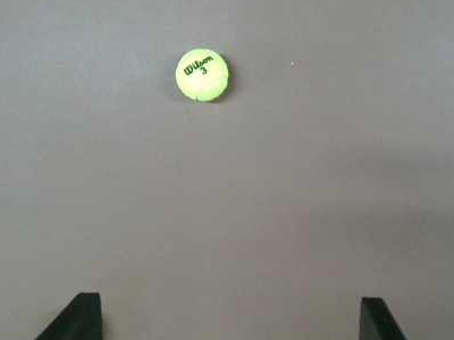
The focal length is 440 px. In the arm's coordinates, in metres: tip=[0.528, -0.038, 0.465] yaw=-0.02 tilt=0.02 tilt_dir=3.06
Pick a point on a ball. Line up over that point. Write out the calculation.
Ball: pixel (201, 74)
Going straight down, the gripper lands at: (260, 170)
Gap right in the picture ~ -0.071 m
Gap up in the picture ~ 0.133 m
Picture right, in the arm's axes = (cos(yaw), sin(yaw)) = (cos(-0.02), sin(-0.02)) = (1.000, -0.020)
Picture up, in the arm's axes = (-sin(yaw), cos(yaw)) = (0.020, 1.000)
Move = gap right * picture right + gap up * picture up = -0.071 * (1.000, -0.020) + 0.133 * (0.020, 1.000) = (-0.068, 0.134) m
Goal = tip + move = (0.528, -0.038) + (-0.068, 0.134) = (0.460, 0.096) m
Distance to move = sqrt((-0.068)**2 + 0.134**2) = 0.150 m
Lined up before the move (within 0.02 m)? 0.150 >= 0.02, so no
